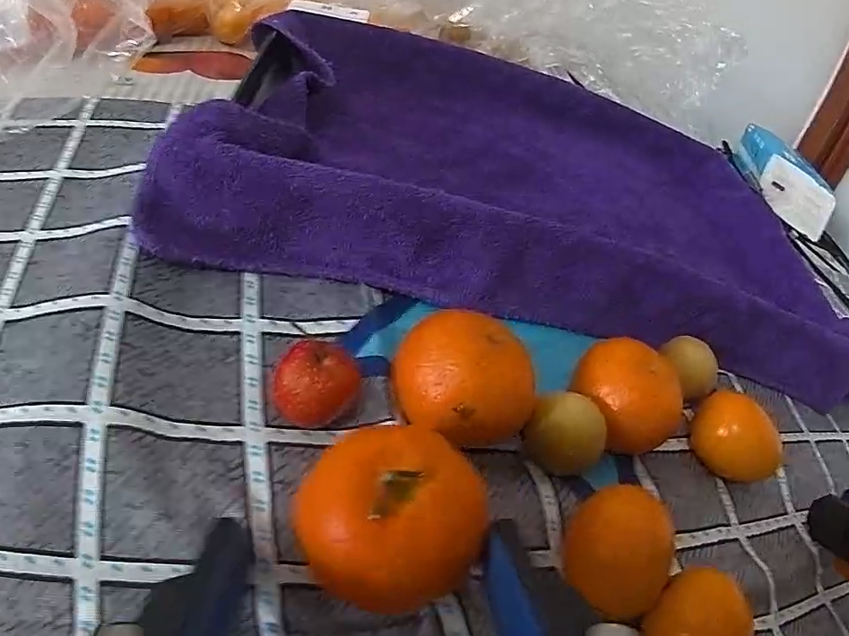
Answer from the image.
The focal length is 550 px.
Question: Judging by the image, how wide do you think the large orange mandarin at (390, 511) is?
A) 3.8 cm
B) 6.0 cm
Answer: A

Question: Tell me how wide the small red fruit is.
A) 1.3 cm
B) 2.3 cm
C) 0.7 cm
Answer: B

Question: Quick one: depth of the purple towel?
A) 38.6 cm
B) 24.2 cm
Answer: B

